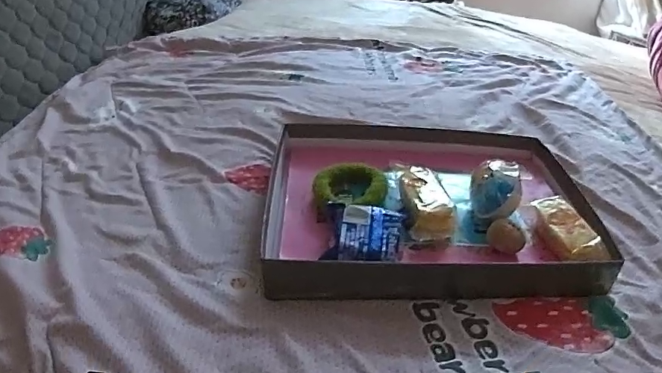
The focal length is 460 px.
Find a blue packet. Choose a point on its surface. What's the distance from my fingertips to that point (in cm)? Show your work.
Where the fingertips would meet: pixel (317, 363), depth ≈ 13.1 cm
Blue packet: pixel (369, 234), depth ≈ 35.9 cm
Forward = object depth - fingertip depth = 35.9 - 13.1 = 22.8 cm
Right of the fingertips ≈ 4.0 cm
Down from the fingertips ≈ -4.1 cm
Total distance = √(forward² + right² + down²) = √(22.8² + 4.0² + (-4.1)²) = 23.5 cm
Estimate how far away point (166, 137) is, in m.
0.530
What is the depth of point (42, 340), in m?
0.279
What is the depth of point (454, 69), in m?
0.771
